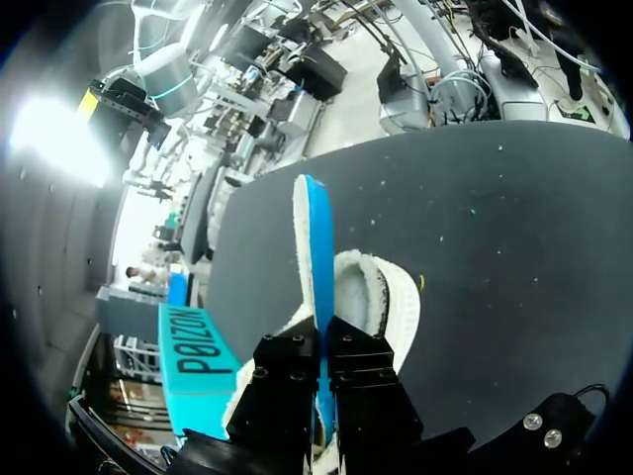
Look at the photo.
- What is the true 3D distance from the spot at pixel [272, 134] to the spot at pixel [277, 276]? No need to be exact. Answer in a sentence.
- A straight line from the spot at pixel [272, 134] to the spot at pixel [277, 276] would be 215 centimeters long.
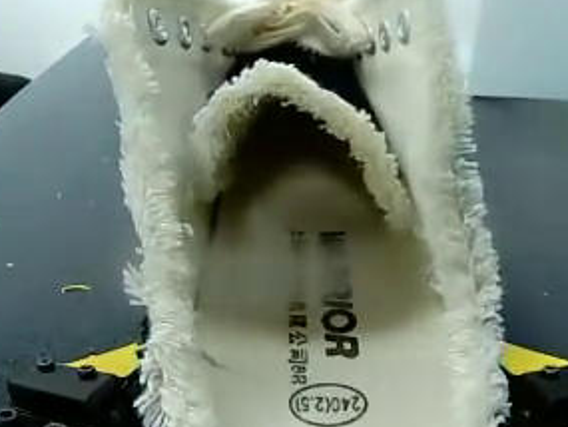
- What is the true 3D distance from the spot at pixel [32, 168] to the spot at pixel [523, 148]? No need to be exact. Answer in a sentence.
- A straight line from the spot at pixel [32, 168] to the spot at pixel [523, 148] would be 30 centimeters long.
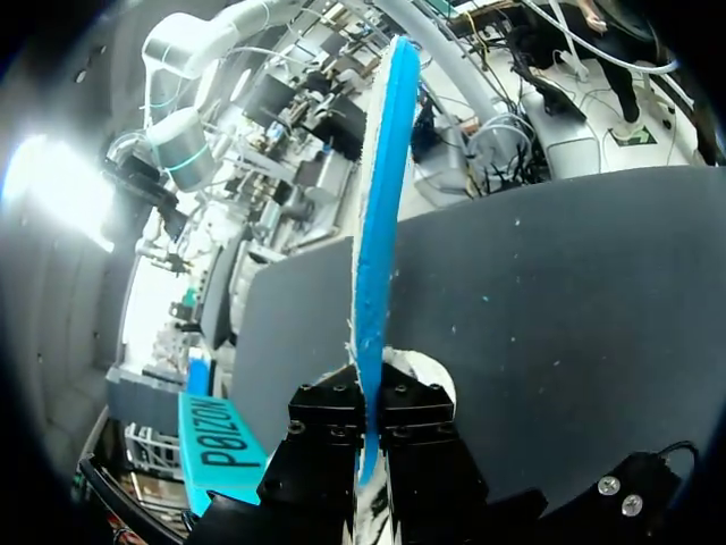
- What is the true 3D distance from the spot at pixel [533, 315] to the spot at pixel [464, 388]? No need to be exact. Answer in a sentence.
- A straight line from the spot at pixel [533, 315] to the spot at pixel [464, 388] would be 7 centimeters long.
